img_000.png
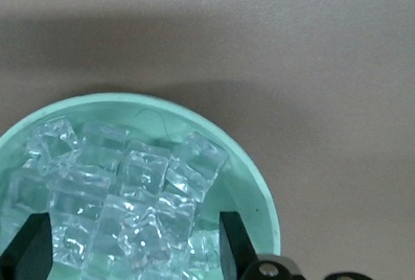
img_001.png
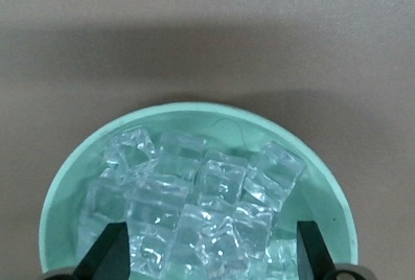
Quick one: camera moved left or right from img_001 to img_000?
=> Right.
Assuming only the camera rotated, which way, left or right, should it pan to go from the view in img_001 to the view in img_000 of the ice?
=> Right.
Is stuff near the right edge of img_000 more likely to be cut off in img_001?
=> Yes.
